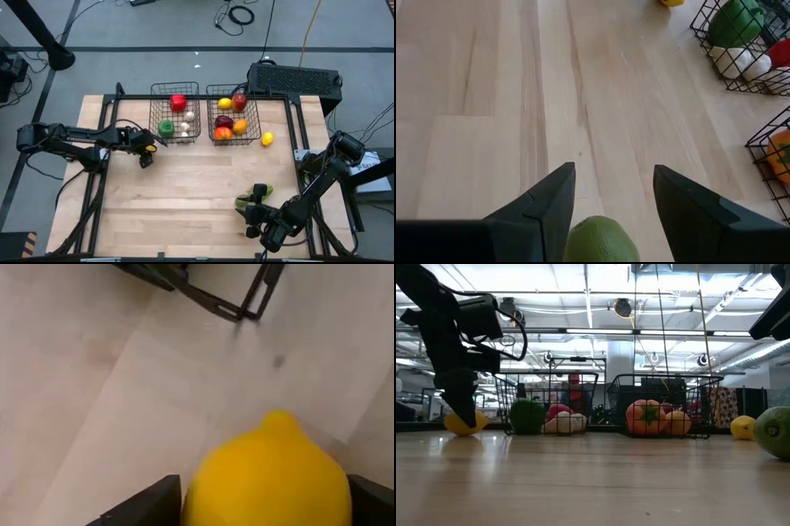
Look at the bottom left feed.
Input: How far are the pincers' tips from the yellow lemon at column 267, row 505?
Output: 1.0 in
